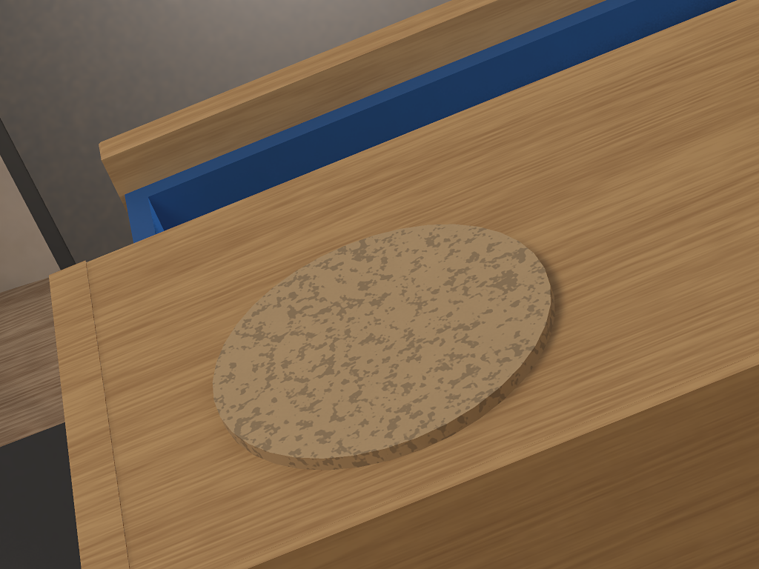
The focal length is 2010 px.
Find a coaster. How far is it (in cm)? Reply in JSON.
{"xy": [384, 347], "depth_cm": 52.5}
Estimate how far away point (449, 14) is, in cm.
69.8
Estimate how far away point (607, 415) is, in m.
0.481
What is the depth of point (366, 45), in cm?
69.9
